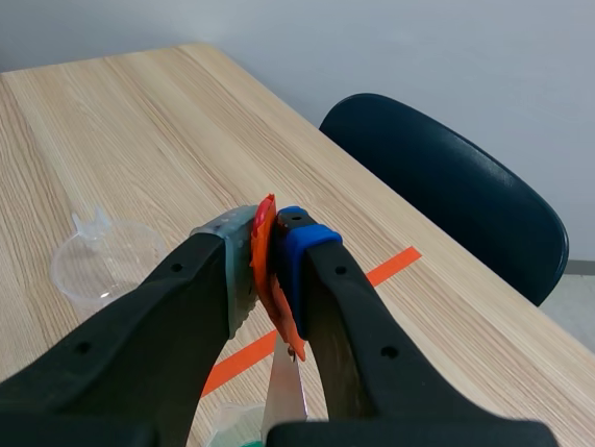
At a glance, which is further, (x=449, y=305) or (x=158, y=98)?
(x=158, y=98)

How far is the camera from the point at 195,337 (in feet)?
0.295

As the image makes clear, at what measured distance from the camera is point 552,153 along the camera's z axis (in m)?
1.105

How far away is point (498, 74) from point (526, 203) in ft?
1.783

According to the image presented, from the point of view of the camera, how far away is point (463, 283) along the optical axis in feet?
1.656

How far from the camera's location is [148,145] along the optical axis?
0.611 meters

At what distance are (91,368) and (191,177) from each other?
536mm

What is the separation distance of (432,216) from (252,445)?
1.365 ft

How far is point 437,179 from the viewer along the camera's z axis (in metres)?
0.604

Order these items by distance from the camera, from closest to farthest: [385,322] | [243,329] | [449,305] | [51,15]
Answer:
[385,322] → [243,329] → [449,305] → [51,15]

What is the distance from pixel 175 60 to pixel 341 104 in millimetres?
354

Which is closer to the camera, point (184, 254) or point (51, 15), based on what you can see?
point (184, 254)

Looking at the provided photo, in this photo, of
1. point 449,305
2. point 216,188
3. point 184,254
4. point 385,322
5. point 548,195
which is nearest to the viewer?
point 385,322

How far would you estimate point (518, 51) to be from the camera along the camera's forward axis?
0.893 m

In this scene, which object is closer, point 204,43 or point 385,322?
point 385,322

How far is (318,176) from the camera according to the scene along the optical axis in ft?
2.009

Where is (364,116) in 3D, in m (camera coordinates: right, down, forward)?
(0.110, -0.178, 0.669)

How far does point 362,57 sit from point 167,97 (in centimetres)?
44.5

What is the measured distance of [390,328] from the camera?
6.9 cm

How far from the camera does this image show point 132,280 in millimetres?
449

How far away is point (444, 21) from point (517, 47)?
0.191 m

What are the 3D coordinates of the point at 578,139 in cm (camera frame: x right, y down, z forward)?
(76.7, -23.0, 107.2)

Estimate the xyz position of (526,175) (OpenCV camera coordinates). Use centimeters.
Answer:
(66.8, -14.0, 115.8)
